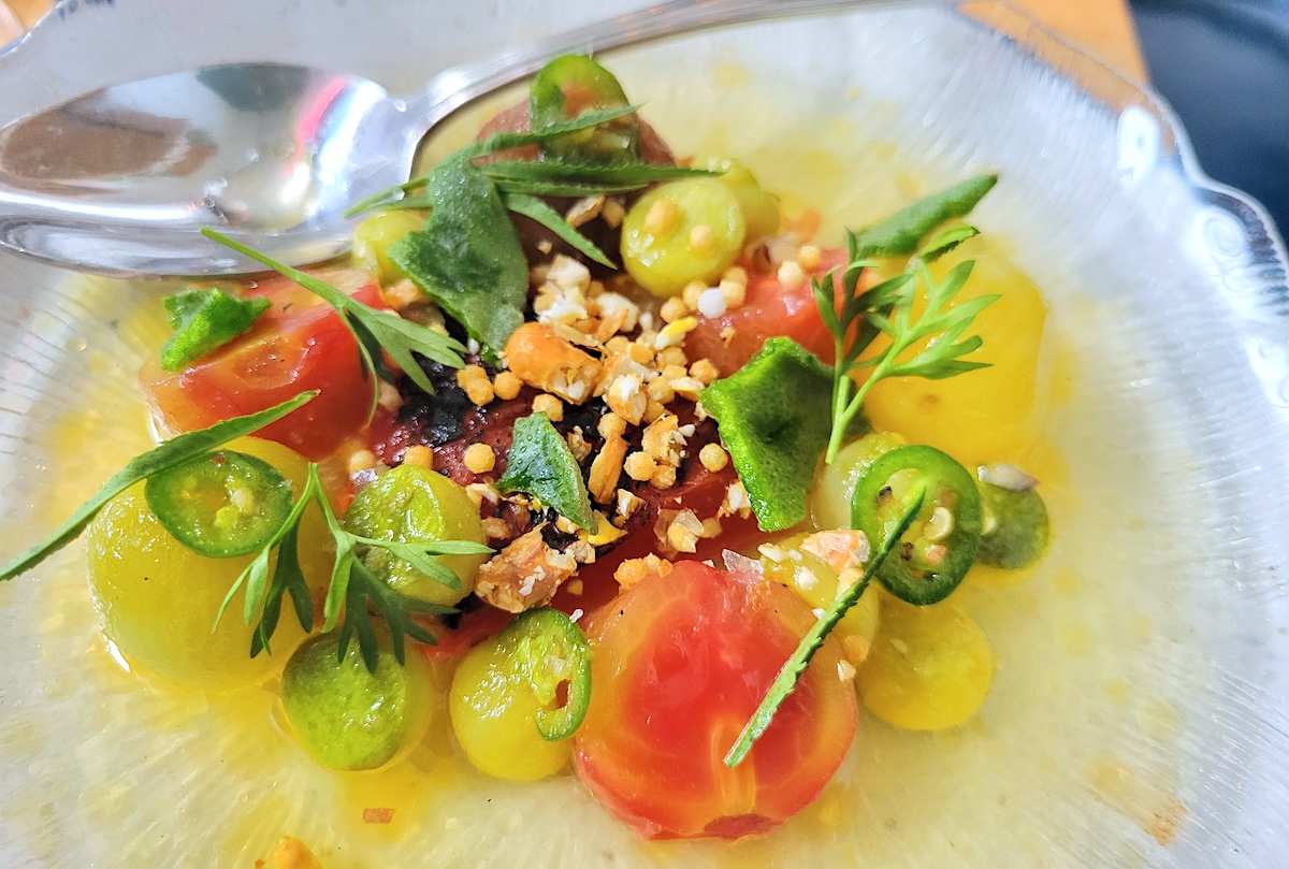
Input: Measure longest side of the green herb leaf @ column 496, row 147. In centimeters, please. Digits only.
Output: 4.0
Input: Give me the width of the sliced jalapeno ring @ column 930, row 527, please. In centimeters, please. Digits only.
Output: 1.8
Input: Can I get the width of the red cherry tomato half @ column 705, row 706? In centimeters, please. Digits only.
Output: 2.9
